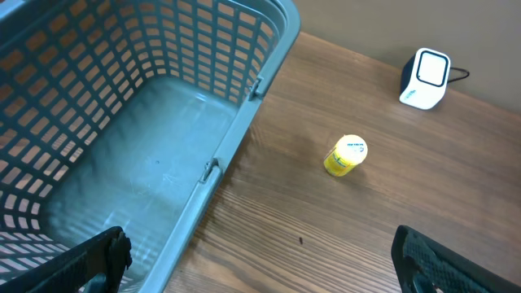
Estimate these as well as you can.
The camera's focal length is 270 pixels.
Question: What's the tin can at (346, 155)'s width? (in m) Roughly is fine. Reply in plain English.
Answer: About 0.05 m, judging by the image.

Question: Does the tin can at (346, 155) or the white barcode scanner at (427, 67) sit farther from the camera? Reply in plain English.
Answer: I'd go with the white barcode scanner.

